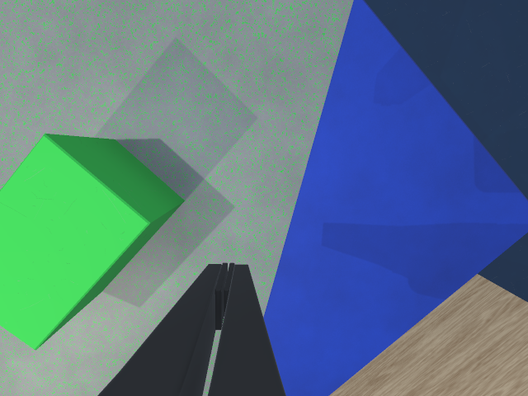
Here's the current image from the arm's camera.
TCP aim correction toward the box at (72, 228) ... 8.4 cm to the left / 1.3 cm up
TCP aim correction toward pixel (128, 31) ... 7.4 cm to the left / 13.1 cm up
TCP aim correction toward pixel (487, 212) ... 19.2 cm to the right / 0.5 cm up
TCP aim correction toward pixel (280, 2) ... 2.9 cm to the right / 15.0 cm up
